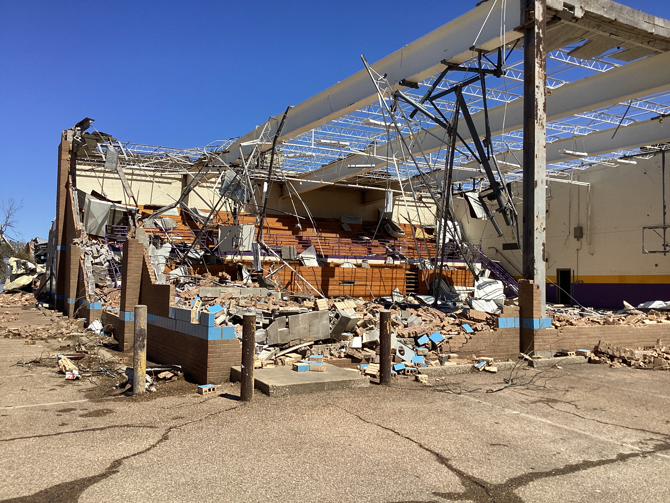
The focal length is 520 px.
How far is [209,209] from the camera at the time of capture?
111ft

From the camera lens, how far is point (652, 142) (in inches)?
832

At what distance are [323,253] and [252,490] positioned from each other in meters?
25.5

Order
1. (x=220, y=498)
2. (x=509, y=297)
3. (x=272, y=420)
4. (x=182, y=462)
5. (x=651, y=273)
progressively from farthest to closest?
1. (x=509, y=297)
2. (x=651, y=273)
3. (x=272, y=420)
4. (x=182, y=462)
5. (x=220, y=498)

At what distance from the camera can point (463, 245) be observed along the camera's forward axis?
26.0 metres

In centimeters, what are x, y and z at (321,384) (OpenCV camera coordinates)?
(-22, 224, 880)

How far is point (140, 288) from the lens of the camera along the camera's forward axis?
1338cm

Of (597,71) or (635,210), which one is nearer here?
(597,71)

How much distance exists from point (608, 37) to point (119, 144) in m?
18.5

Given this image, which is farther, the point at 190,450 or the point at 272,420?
the point at 272,420

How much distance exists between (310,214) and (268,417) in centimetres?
3032

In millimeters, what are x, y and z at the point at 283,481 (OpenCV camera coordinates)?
(-488, 2197, 5008)

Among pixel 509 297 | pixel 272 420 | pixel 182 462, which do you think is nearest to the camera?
pixel 182 462

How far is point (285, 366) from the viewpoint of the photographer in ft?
34.0

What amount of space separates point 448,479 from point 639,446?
2861mm

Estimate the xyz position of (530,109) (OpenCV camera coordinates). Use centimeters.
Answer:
(488, -355, 1306)

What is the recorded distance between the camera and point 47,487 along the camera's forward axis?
4.79 meters

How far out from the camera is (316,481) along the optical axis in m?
5.02

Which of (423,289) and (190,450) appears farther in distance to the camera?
(423,289)

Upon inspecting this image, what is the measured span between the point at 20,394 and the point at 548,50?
50.6ft

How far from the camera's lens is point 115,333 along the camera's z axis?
601 inches

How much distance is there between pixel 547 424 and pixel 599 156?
23667mm

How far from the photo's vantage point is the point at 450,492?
15.8 feet
